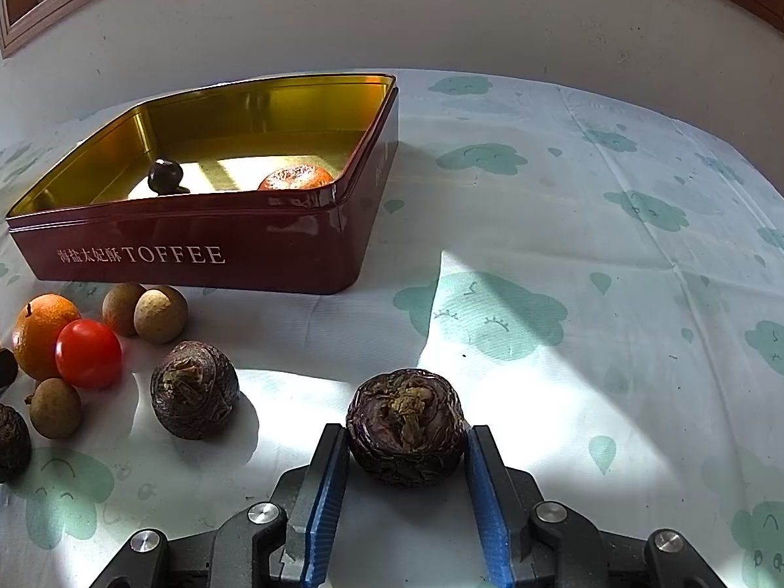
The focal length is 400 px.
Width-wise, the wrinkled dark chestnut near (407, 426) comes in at 3.3 centimeters.
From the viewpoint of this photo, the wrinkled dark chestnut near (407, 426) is 10.6 centimeters away.
